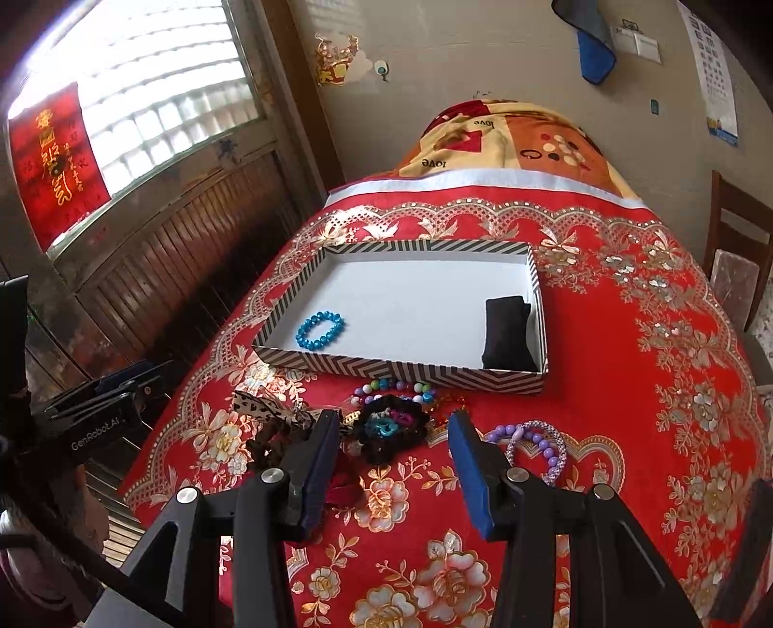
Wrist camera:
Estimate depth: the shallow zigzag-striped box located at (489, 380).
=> 0.257 meters
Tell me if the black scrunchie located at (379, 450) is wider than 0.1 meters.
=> no
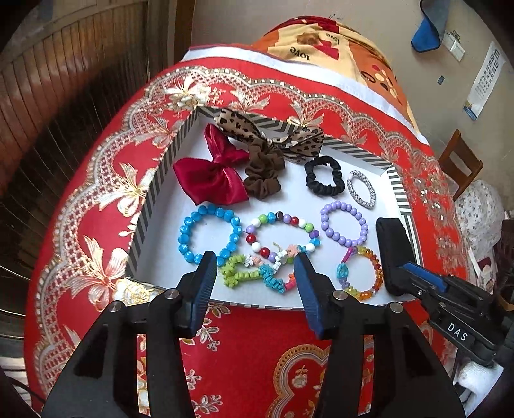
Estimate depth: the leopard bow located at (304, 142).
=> 0.245 meters
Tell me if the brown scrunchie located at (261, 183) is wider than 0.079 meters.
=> no
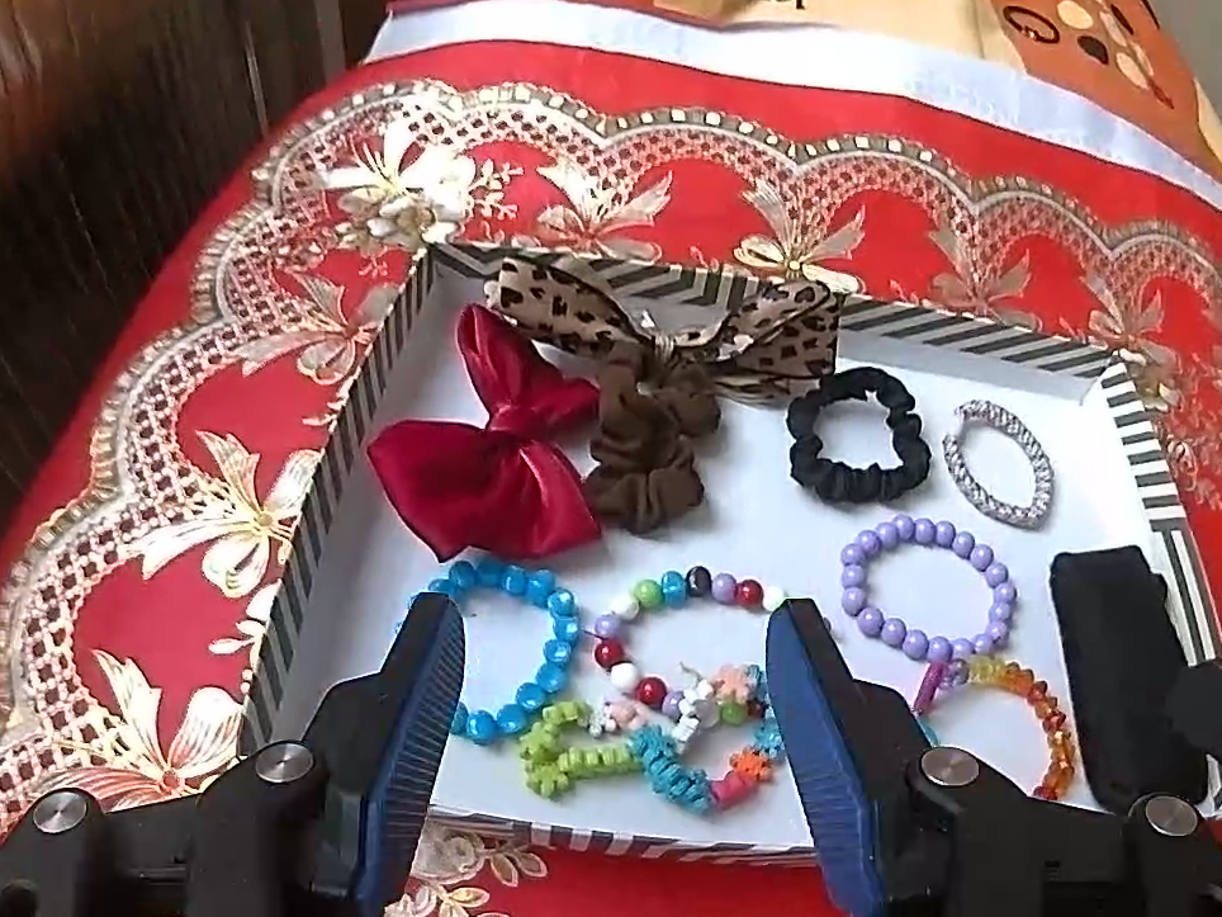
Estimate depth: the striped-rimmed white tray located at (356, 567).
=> 0.256 meters
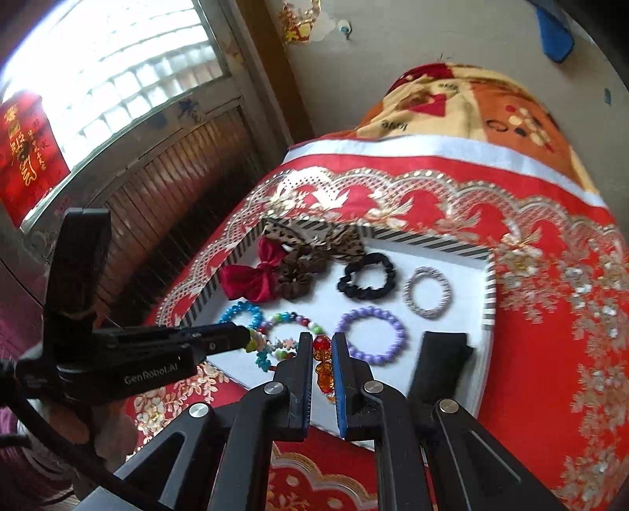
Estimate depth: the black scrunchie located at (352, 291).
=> 0.268 meters
